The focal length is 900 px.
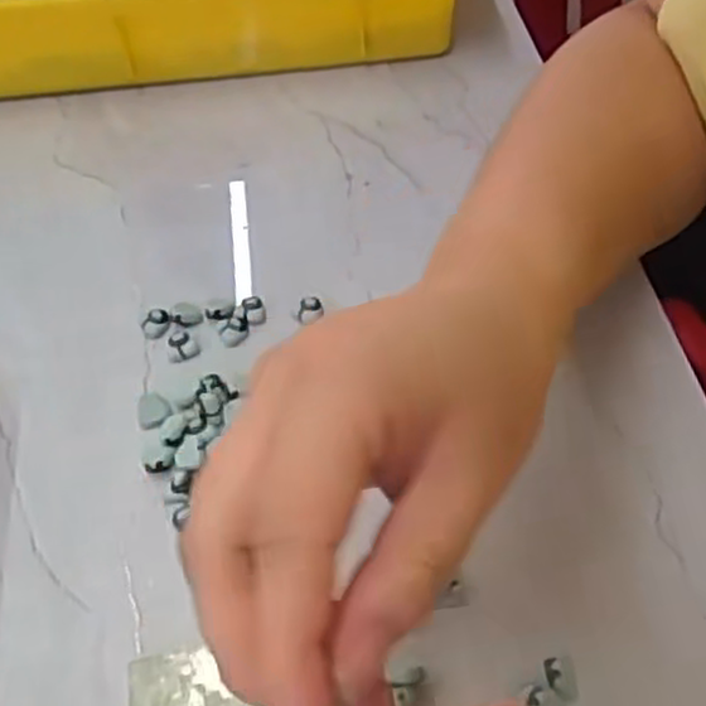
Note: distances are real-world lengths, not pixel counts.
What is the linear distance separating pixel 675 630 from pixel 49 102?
1.278 ft

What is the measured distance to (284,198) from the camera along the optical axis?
42.0 cm

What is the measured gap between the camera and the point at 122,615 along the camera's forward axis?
30.0 cm

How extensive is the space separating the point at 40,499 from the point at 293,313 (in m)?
0.117

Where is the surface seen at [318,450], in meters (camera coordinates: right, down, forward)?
(-0.007, 0.020, 0.193)

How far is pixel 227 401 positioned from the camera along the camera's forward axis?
13.44 inches

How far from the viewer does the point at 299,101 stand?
46.6 cm

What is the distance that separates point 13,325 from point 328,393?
0.231 meters

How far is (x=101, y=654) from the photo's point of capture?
292mm

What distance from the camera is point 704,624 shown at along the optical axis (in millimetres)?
302

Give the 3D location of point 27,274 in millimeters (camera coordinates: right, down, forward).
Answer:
(-143, -36, 398)

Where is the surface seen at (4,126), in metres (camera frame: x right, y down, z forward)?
(-0.186, -0.121, 0.474)

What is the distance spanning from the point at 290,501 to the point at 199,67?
342 millimetres

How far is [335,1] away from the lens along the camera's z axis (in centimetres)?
43.5

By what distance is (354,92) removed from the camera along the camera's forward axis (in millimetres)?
466

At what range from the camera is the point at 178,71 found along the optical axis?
0.473 meters

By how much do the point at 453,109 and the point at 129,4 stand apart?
0.170 m
